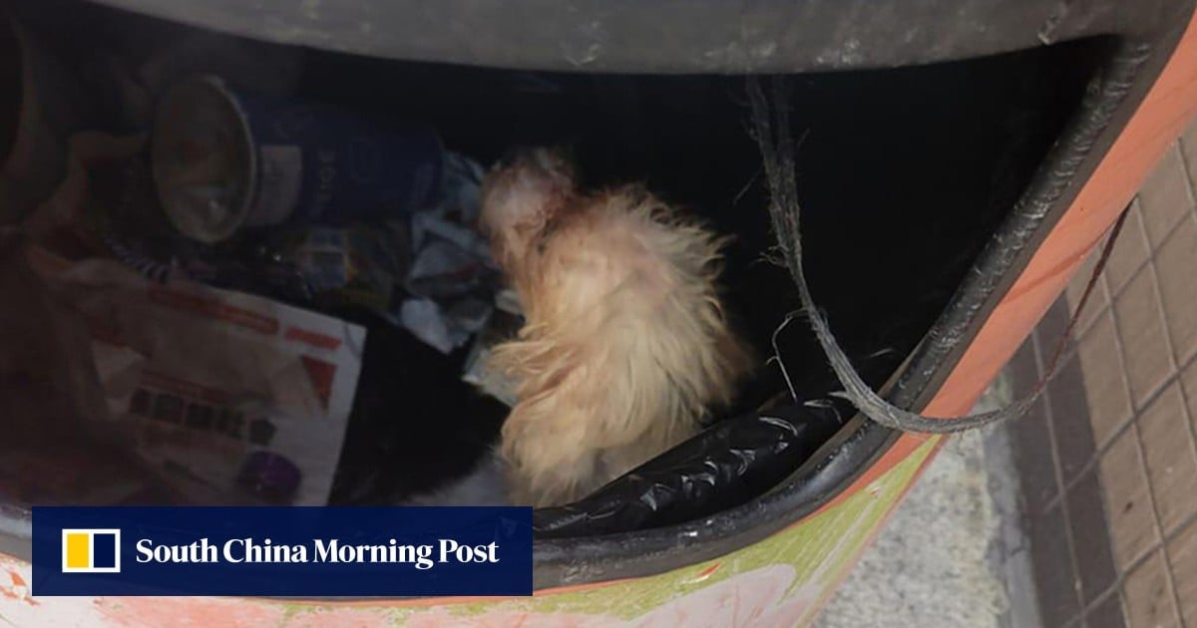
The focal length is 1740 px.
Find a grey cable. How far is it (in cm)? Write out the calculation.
Pixel: (791, 256)
Opposite edges: (748, 80), (993, 421)
Span in pixels = √((993 - 748)² + (421 - 80)²) = 420 px
Real span ≈ 22.0 cm
Distance from the camera = focal length · real span / span in pixels = 1740 · 22.0 / 420 = 91.1 cm
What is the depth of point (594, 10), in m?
0.69
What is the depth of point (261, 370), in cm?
133.8
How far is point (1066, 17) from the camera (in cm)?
72.4
